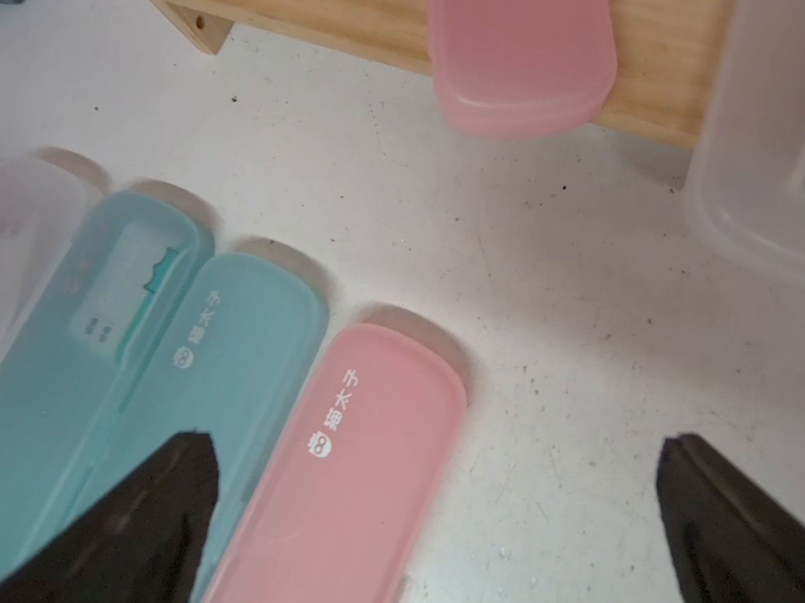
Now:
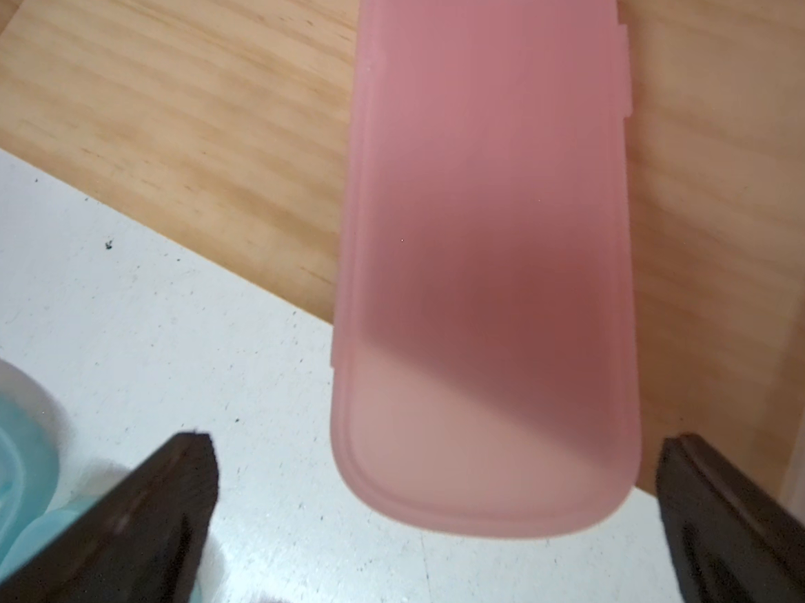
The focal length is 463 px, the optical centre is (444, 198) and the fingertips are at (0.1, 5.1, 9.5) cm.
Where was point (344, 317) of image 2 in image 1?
[434, 27]
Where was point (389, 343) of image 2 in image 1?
[464, 36]
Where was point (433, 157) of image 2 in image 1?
out of view
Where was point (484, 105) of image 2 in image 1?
out of view
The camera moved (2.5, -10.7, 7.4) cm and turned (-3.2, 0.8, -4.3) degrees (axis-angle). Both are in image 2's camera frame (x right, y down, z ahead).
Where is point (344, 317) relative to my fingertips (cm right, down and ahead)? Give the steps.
In image 1: (434, 27)
Lens distortion: small, but non-square pixels can throw off triangulation
Depth ≈ 12.1 cm
Right of the camera ≈ -2.6 cm
Down from the camera ≈ 2.9 cm
From the fingertips = (right, down, depth) - fingertips = (-2.6, 2.9, 12.1) - (0.1, 5.1, 9.5) = (-2.7, -2.2, 2.6) cm
If I closed now, would that point be between the fingertips? no
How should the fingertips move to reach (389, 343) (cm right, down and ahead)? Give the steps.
In image 1: (464, 36)
Lens distortion: small, but non-square pixels can throw off triangulation
Depth ≈ 11.7 cm
Right of the camera ≈ -1.4 cm
Down from the camera ≈ 3.4 cm
From the fingertips = (right, down, depth) - fingertips = (-1.4, 3.4, 11.7) - (0.1, 5.1, 9.5) = (-1.5, -1.7, 2.2) cm
If I closed now, would that point be between the fingertips? no
